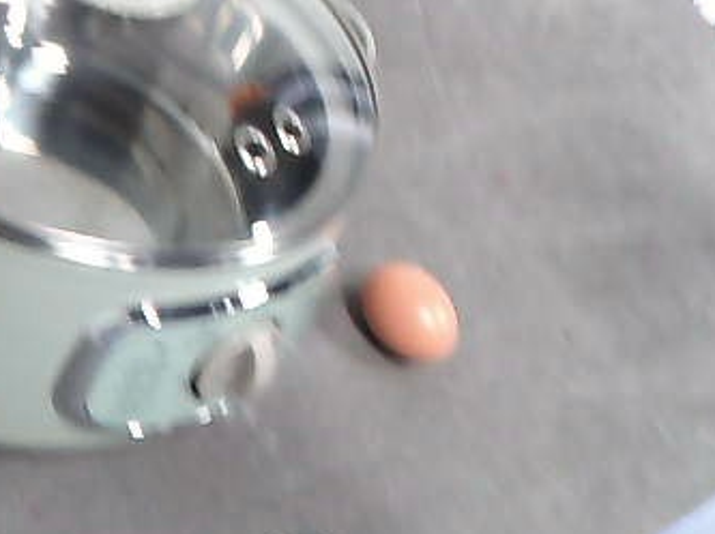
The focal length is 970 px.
Compared to 0.1 m, is the egg at pixel 406,305 wider?
No
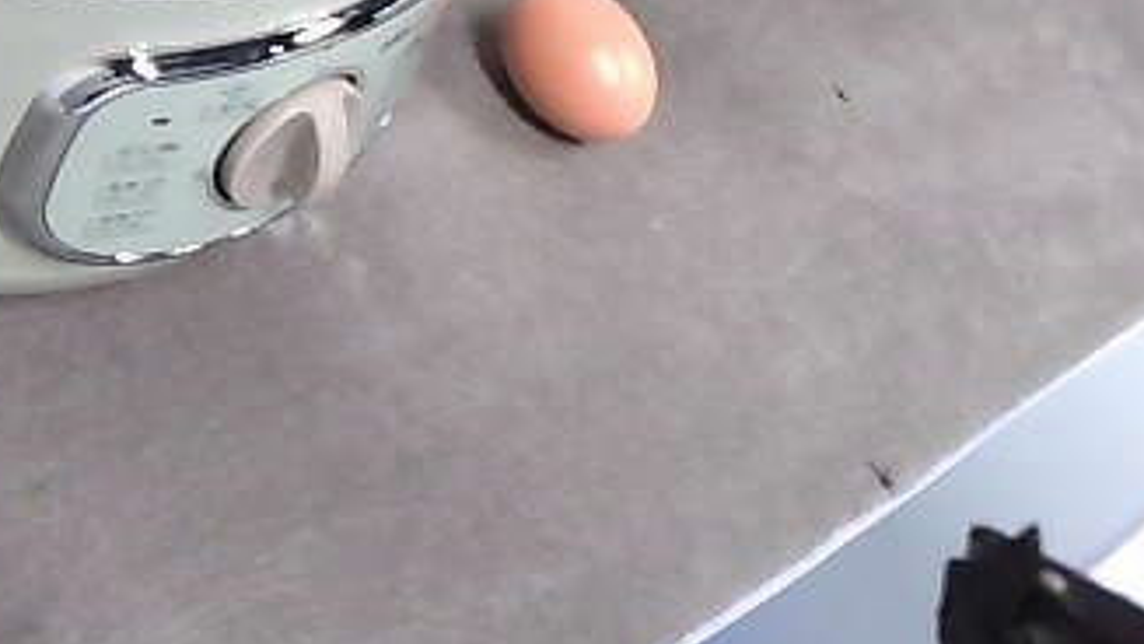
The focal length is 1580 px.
Compared to 0.09 m, is the knob at pixel 299,145 wider?
No
